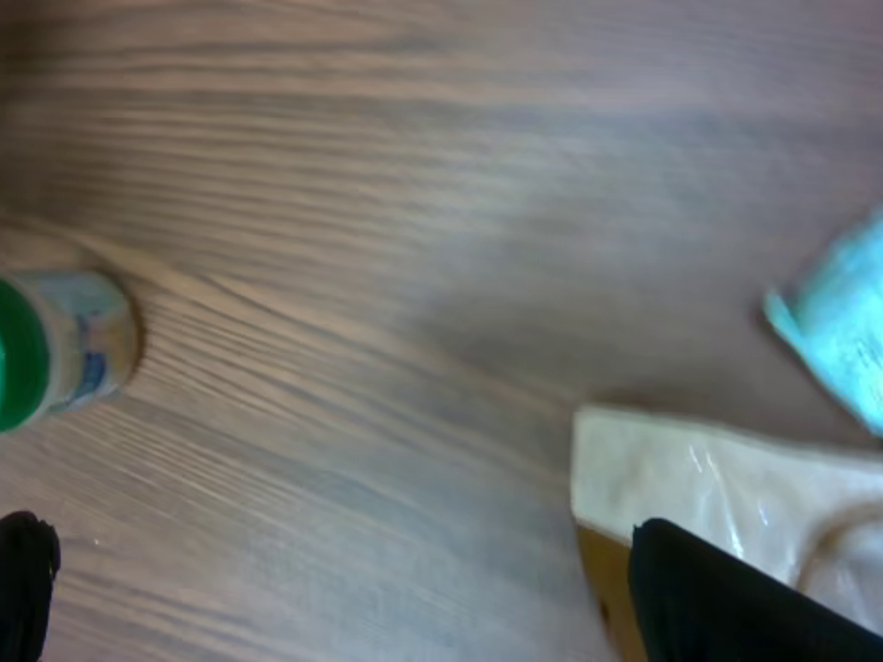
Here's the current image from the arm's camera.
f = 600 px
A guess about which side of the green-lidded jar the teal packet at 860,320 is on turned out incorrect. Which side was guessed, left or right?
Left.
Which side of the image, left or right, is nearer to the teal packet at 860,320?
Right.
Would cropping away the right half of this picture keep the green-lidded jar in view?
Yes.
